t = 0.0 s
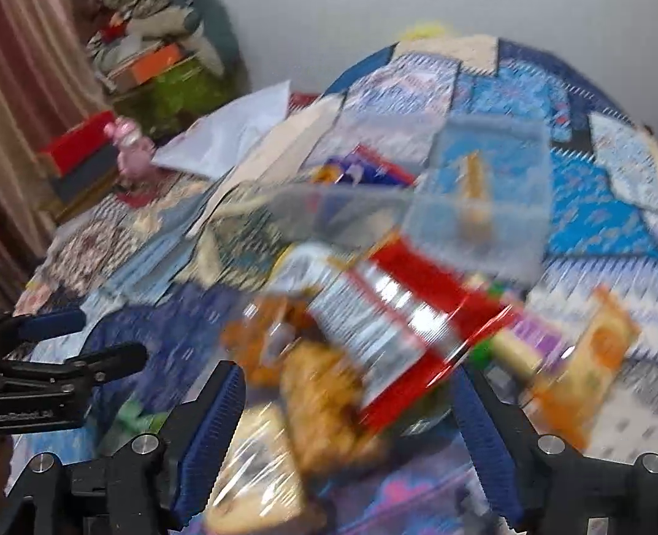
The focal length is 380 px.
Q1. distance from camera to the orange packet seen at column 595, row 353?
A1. 7.3 inches

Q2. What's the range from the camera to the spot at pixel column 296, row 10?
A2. 54.2 inches

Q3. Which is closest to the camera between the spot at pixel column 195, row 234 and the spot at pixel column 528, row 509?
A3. the spot at pixel column 528, row 509

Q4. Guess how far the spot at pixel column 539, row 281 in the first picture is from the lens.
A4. 11.2 inches

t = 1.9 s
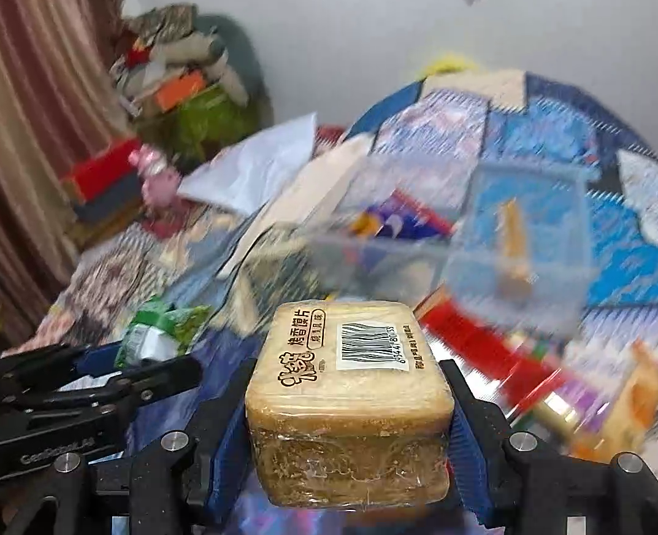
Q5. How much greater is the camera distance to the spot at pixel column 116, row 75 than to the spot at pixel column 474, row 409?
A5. 60.3 inches

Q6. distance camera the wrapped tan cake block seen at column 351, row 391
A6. 3.6 inches

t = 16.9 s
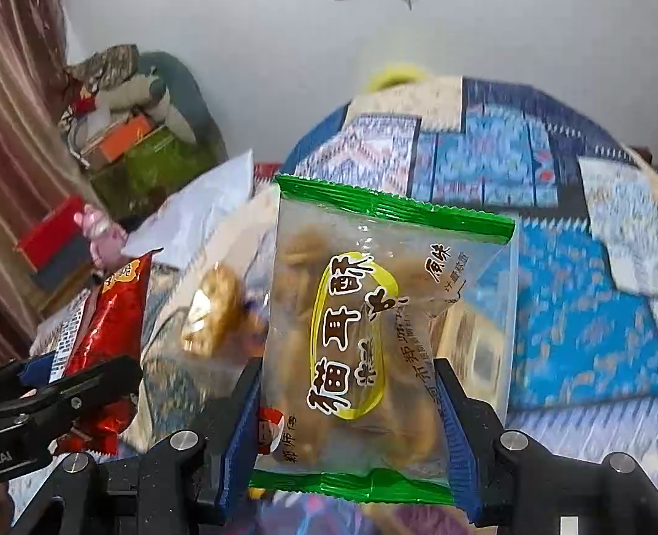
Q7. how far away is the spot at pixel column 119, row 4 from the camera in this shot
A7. 53.5 inches

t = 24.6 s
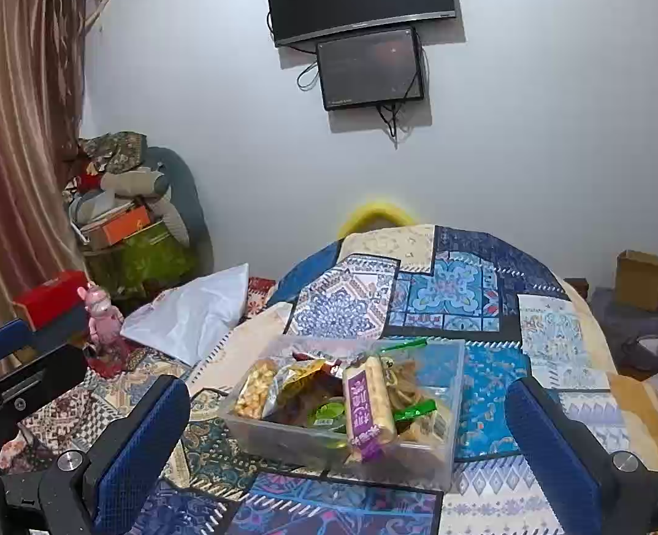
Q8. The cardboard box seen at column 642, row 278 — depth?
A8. 39.8 inches

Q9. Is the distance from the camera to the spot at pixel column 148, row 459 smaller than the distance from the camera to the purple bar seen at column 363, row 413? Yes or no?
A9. yes

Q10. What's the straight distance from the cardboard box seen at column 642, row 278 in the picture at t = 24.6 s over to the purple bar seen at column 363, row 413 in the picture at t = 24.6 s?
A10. 50.7 inches

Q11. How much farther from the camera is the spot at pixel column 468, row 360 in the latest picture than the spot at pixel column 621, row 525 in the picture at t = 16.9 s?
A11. 18.2 inches

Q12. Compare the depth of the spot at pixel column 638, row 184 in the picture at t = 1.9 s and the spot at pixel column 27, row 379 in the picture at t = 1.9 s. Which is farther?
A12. the spot at pixel column 638, row 184 in the picture at t = 1.9 s

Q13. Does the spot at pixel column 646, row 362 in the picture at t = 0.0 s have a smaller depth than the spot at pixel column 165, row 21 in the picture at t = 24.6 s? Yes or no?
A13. yes

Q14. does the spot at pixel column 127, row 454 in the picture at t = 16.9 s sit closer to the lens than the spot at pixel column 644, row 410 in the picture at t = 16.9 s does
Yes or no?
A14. no

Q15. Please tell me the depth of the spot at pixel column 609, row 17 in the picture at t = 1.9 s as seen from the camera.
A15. 32.9 inches

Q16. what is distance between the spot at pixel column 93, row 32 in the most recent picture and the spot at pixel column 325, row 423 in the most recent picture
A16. 101.1 inches

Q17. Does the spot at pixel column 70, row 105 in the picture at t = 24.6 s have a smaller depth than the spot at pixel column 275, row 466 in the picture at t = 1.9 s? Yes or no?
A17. no

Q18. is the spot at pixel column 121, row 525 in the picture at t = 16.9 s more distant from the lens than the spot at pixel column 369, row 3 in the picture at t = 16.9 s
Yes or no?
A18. no

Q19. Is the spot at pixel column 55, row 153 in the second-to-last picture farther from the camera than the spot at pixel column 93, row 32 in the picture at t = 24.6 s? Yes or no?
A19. no

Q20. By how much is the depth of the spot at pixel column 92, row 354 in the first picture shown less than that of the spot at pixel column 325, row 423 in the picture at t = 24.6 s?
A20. 7.0 inches

